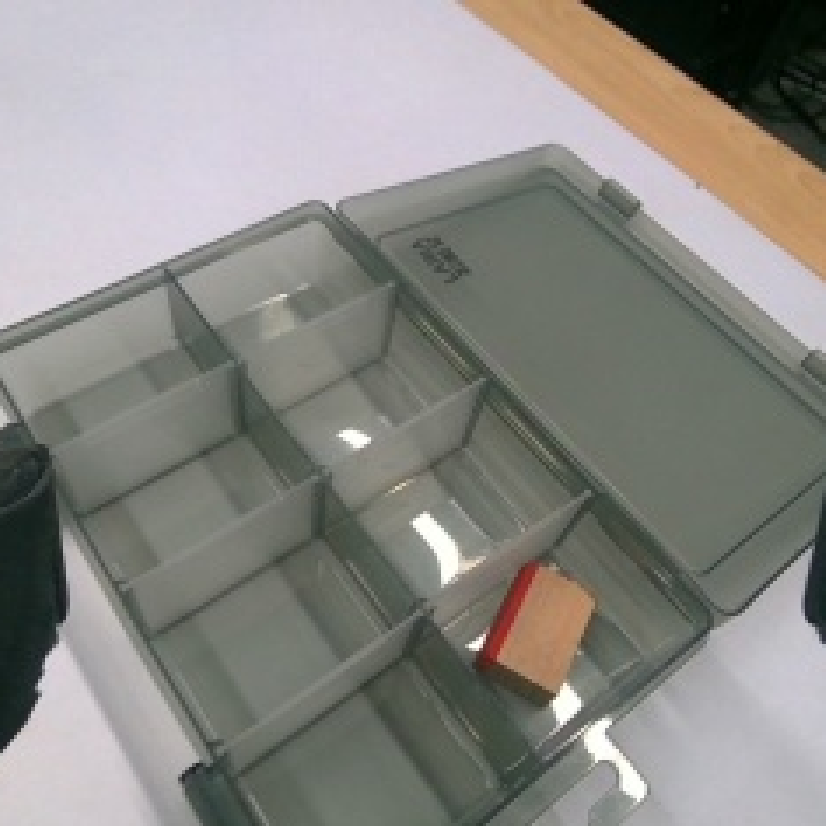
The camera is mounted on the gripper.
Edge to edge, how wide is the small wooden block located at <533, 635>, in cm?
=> ~2.5 cm
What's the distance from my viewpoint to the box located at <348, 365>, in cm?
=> ~28.4 cm
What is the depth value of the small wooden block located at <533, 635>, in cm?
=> ~22.5 cm
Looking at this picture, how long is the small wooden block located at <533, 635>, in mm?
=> ~36 mm
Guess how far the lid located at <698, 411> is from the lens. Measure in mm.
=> ~290 mm
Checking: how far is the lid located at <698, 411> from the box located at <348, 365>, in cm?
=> ~13.5 cm
